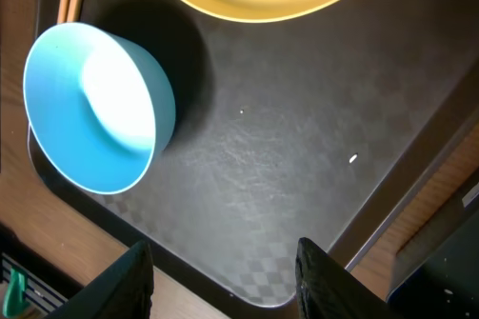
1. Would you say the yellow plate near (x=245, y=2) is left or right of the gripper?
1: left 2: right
2
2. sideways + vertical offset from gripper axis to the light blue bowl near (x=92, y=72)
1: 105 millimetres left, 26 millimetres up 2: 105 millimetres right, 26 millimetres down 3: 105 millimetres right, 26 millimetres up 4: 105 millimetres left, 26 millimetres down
1
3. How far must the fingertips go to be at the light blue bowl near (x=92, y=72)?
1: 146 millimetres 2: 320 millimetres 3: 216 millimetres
3
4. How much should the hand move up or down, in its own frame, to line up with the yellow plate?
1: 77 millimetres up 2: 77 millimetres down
1
